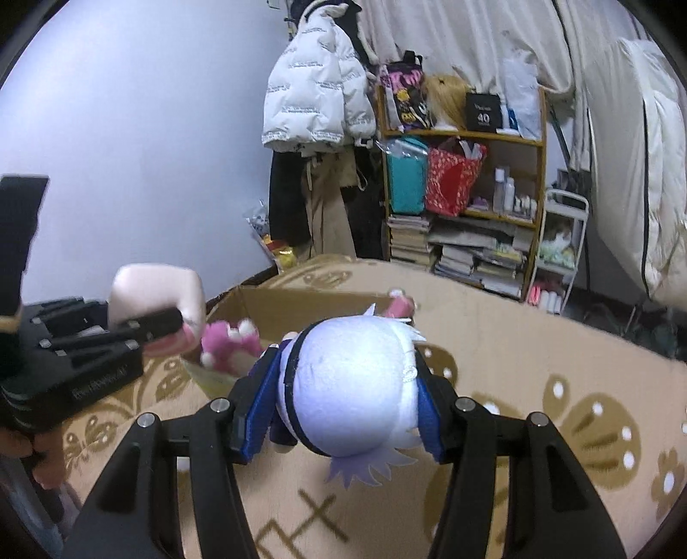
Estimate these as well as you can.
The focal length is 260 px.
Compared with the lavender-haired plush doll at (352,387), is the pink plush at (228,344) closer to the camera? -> No
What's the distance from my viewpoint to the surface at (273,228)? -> 118.6cm
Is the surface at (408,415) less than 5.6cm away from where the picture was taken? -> No
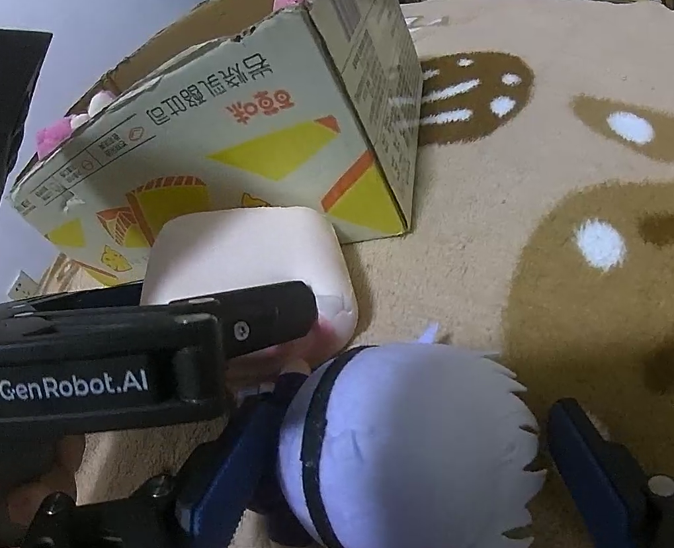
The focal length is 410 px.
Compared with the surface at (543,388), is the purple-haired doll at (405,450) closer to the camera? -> Yes
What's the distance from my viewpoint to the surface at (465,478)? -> 7.8cm
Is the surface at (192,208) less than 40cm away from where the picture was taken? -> Yes
